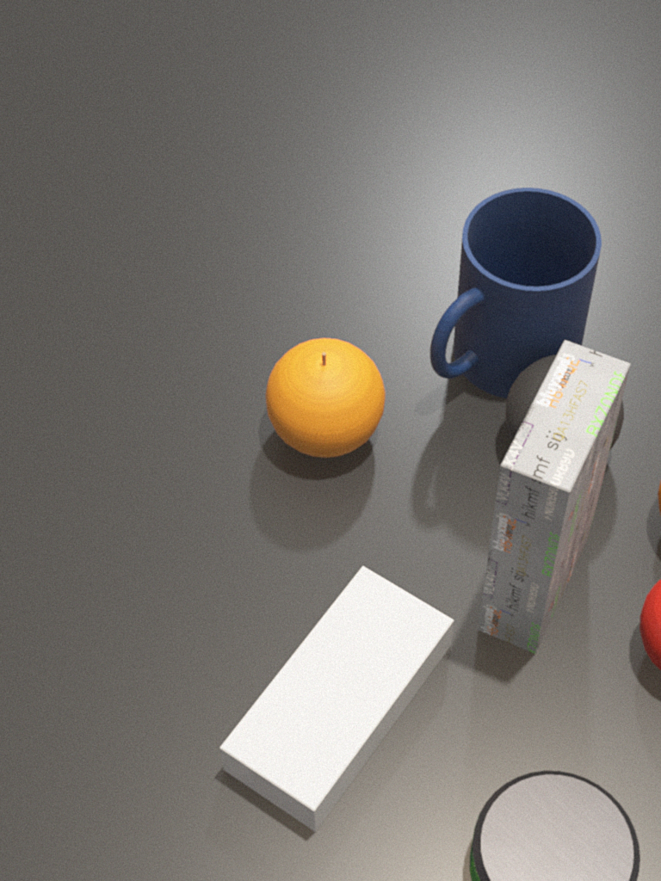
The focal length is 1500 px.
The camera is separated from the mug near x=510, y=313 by 0.895 metres.
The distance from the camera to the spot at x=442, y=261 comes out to 1.031 metres.
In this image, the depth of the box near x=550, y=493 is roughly 0.726 metres.
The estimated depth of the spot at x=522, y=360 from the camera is 0.929 metres.
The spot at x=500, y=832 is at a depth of 0.764 metres.
